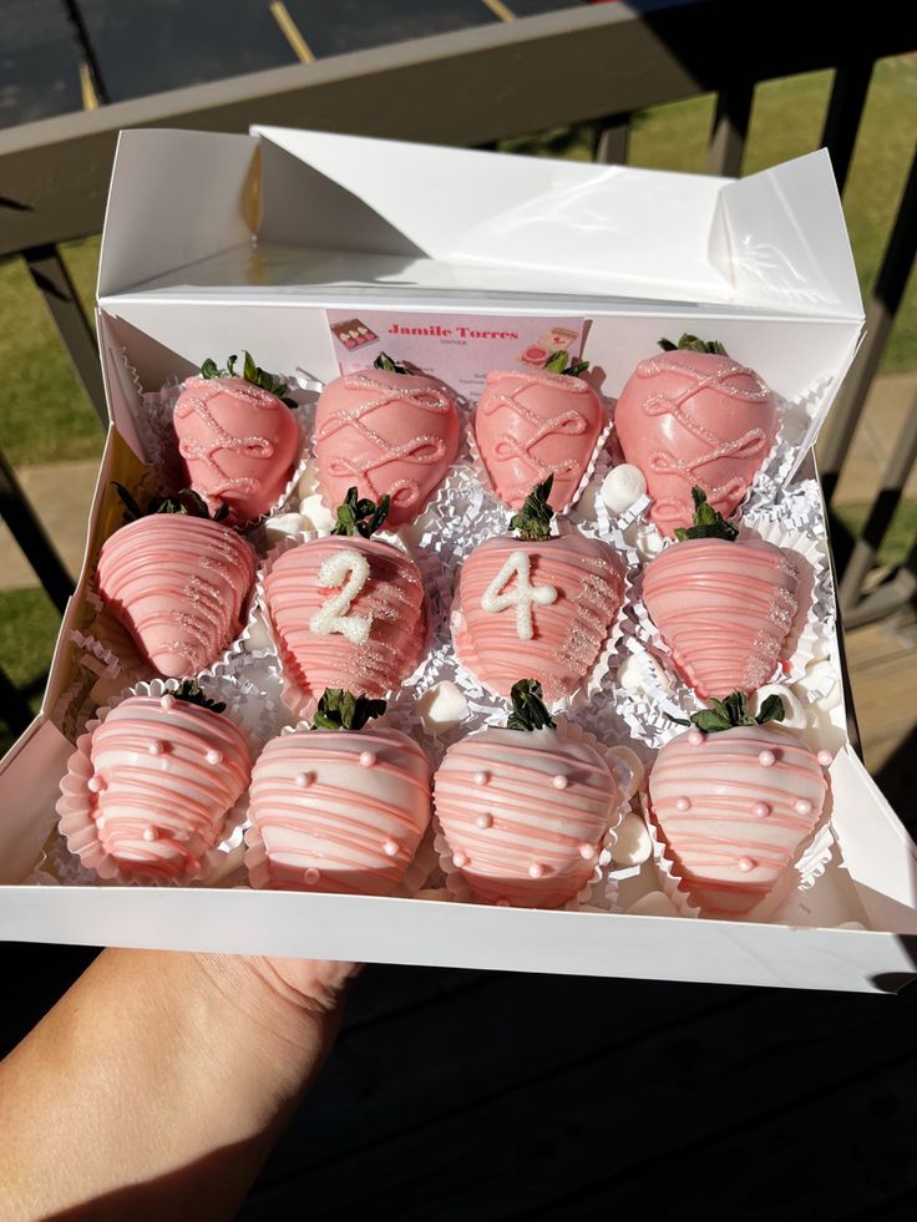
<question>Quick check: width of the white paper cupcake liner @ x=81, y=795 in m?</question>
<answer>0.060 m.</answer>
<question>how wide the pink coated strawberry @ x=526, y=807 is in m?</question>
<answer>0.045 m.</answer>
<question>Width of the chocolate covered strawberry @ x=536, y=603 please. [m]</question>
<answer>0.043 m.</answer>
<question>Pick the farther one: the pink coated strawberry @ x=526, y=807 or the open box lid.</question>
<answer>The open box lid.</answer>
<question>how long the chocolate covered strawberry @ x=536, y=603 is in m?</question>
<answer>0.061 m.</answer>
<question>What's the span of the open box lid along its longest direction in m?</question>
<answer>0.243 m.</answer>
